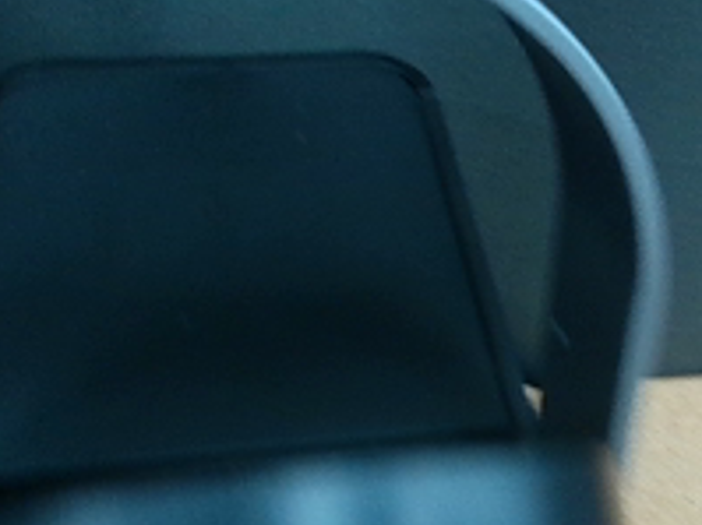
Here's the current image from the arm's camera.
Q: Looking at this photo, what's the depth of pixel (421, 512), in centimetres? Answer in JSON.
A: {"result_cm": 11.3}
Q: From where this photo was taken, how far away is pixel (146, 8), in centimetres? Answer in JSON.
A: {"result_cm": 39.5}
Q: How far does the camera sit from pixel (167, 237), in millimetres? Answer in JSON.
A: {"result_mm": 249}
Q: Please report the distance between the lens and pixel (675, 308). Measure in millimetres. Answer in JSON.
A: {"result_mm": 549}
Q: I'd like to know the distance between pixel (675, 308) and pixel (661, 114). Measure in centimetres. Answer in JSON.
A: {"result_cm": 14.5}
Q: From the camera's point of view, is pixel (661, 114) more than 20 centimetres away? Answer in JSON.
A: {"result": true}
